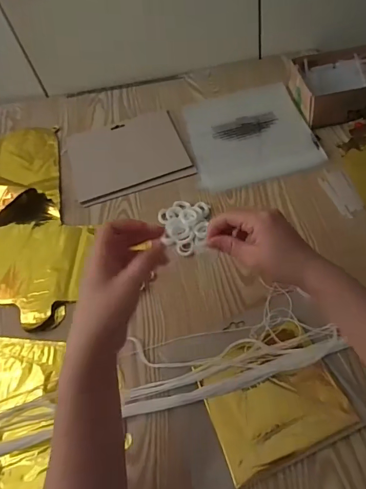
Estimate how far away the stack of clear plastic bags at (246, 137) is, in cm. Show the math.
Edge pixels: (197, 170), (317, 138)
True size ≈ 22.2 cm
Apparent size = √((317 − 197)² + (170 − 138)²) = 124 px
Focal length ≈ 380 px
Distance = focal length × true size / apparent size = 380 × 22.2 / 124 = 68.0 cm
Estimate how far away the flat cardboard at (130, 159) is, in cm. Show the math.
Edge pixels: (71, 175), (182, 143)
True size ≈ 20.3 cm
Apparent size = √((182 − 71)² + (175 − 143)²) = 116 px
Distance = focal length × true size / apparent size = 380 × 20.3 / 116 = 66.5 cm
